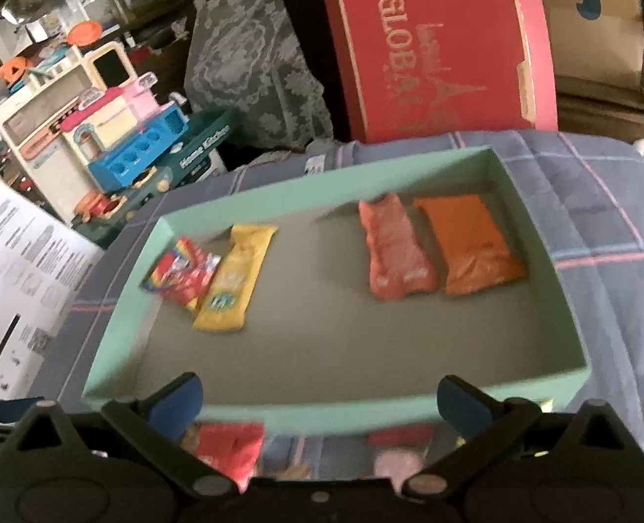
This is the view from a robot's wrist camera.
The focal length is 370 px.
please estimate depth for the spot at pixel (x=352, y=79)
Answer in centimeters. about 54.2cm
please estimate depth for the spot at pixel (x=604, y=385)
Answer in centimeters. about 19.0cm
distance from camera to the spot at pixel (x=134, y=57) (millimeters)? about 1001mm
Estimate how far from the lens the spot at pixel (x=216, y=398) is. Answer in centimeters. about 28.2cm
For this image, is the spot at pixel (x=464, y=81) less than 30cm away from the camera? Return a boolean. false
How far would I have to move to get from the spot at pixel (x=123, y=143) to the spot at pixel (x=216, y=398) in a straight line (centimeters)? about 76.7cm
